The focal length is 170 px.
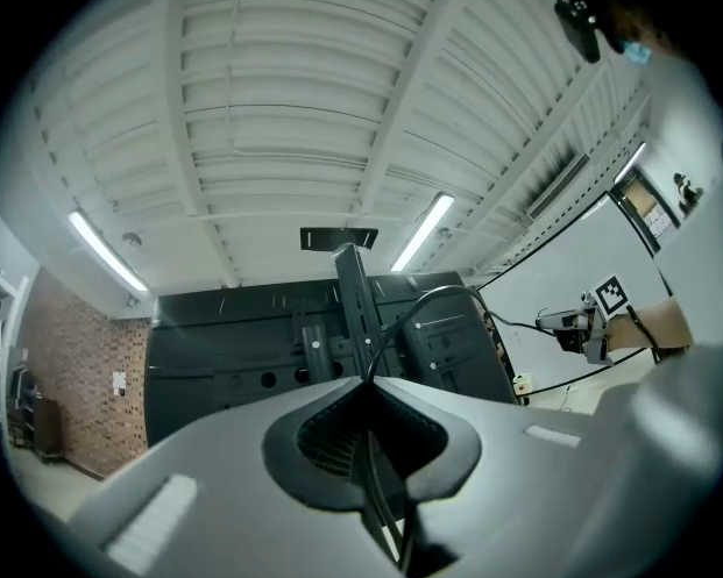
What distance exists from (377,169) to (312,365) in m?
1.462

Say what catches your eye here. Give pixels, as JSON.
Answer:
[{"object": "cable", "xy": [426, 298]}]

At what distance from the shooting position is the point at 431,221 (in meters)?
1.568

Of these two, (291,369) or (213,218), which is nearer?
(291,369)

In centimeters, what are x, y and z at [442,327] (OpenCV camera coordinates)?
(22.3, 10.5, 44.9)

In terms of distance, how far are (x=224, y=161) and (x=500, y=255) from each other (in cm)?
444.7

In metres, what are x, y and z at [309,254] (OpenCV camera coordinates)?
(-0.671, -0.450, 2.187)

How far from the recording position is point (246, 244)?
175.8 centimetres

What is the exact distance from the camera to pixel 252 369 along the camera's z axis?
293mm

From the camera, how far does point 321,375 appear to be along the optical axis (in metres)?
0.280

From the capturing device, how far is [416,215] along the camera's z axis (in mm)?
2034

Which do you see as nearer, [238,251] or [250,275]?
[238,251]

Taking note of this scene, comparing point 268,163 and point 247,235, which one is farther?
point 247,235

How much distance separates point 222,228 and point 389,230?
1.856 metres

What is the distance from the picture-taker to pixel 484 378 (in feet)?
1.592

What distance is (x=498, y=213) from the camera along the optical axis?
7.284 feet

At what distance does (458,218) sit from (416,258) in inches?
38.66

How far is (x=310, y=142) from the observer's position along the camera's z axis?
1.072 m
